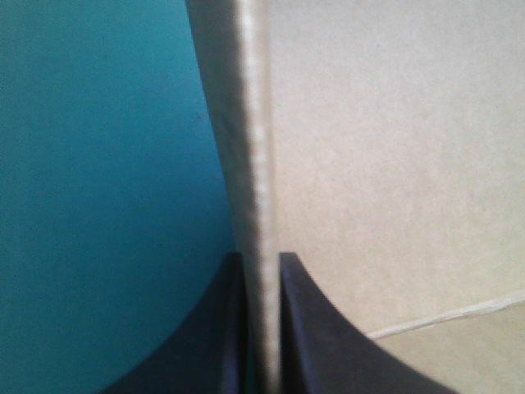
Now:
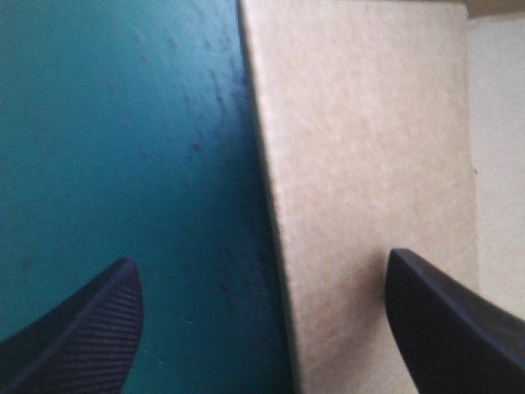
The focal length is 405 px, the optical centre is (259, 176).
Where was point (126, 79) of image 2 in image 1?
out of view
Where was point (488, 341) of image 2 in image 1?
on the gripper
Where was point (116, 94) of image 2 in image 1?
out of view
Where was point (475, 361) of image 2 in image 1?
on the gripper
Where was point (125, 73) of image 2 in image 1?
out of view
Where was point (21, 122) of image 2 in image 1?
out of view
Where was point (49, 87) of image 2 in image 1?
out of view
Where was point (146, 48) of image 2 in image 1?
out of view
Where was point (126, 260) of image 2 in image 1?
on the gripper
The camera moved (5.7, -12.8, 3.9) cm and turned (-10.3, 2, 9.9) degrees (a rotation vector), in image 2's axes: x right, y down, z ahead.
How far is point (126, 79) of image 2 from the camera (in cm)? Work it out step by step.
Same point in image 1: out of view, so can't triangulate
Depth by eye ≈ 19.7 cm
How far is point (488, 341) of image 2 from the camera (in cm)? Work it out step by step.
Same point in image 1: it moves with the camera, so can't triangulate
Depth by eye ≈ 7.2 cm
